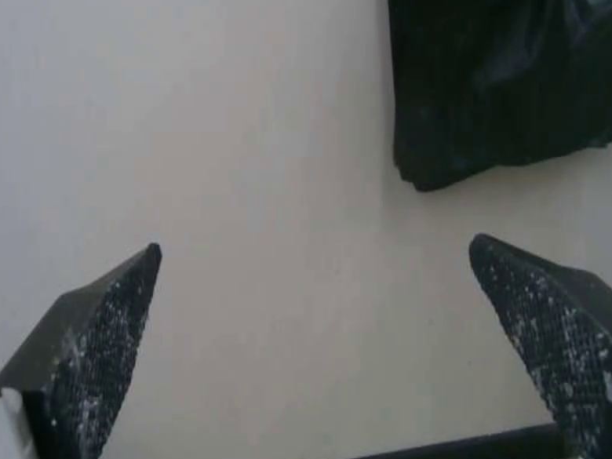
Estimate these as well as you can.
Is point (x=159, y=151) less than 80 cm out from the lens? yes
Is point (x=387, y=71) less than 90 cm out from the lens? yes
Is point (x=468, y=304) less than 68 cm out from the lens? yes
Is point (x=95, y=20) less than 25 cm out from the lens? no
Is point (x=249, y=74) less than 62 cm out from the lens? yes
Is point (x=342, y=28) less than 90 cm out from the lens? yes
